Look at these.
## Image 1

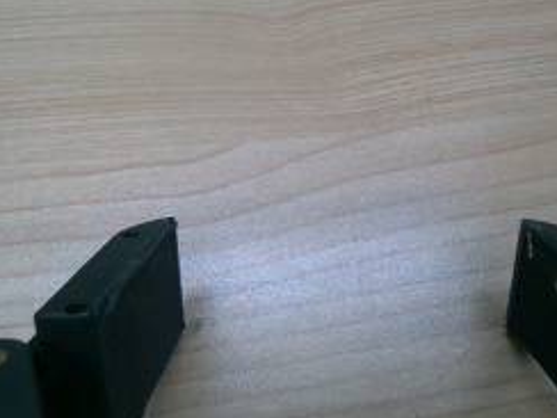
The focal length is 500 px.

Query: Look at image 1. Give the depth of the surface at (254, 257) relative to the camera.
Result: Roughly 11 cm.
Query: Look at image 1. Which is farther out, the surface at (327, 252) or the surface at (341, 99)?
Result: The surface at (341, 99).
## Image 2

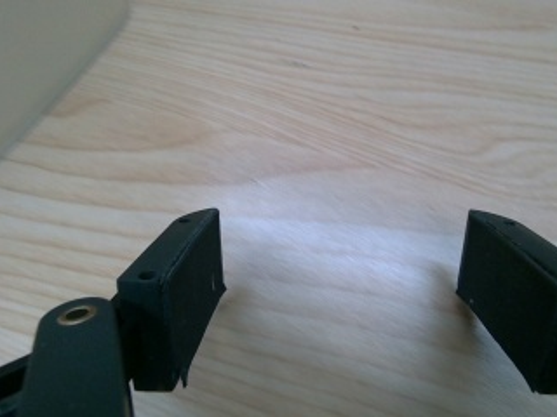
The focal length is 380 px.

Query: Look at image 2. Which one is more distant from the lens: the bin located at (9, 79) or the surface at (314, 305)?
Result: The bin located at (9, 79).
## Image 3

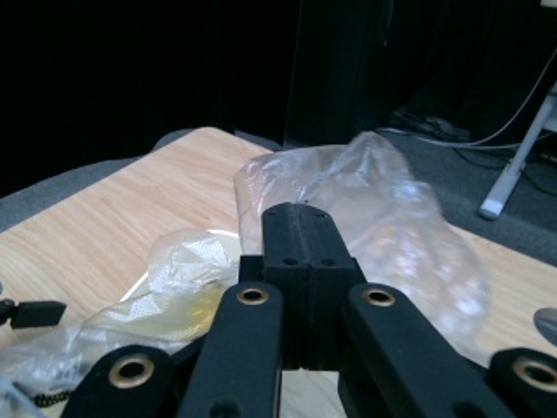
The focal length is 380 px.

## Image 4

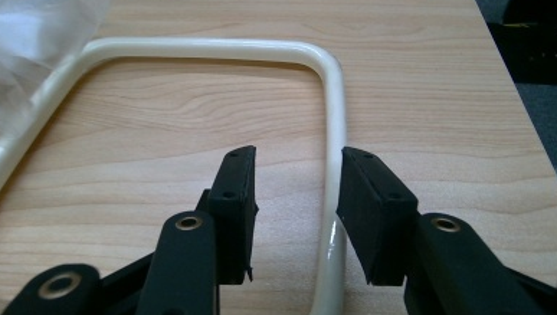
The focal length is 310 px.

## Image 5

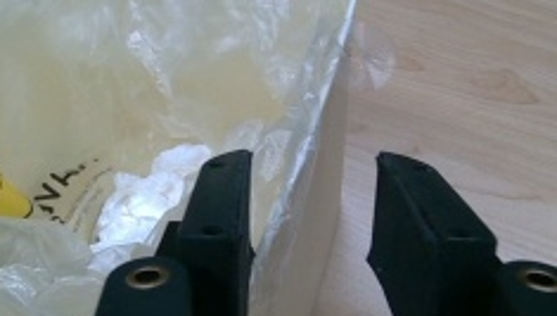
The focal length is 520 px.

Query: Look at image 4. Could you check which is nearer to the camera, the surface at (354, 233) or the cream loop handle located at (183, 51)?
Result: The surface at (354, 233).
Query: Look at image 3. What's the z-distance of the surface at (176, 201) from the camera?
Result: Roughly 49 cm.
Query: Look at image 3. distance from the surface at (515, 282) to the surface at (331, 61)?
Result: Roughly 120 cm.
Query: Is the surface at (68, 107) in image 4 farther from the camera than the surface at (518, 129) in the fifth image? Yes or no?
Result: No.
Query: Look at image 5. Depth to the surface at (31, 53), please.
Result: Roughly 20 cm.
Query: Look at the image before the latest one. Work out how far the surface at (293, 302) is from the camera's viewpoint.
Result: Roughly 12 cm.
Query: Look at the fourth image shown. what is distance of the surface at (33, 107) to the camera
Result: Roughly 16 cm.
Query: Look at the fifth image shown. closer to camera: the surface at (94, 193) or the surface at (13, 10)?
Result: The surface at (13, 10).
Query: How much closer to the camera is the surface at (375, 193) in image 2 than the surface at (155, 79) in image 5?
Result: 8 cm.
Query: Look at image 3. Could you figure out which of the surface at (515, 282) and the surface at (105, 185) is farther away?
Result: The surface at (105, 185).
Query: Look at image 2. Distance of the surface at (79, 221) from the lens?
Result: Roughly 13 cm.
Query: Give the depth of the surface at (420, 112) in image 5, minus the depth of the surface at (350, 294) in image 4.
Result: 18 cm.
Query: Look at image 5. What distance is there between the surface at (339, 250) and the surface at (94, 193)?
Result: Roughly 13 cm.
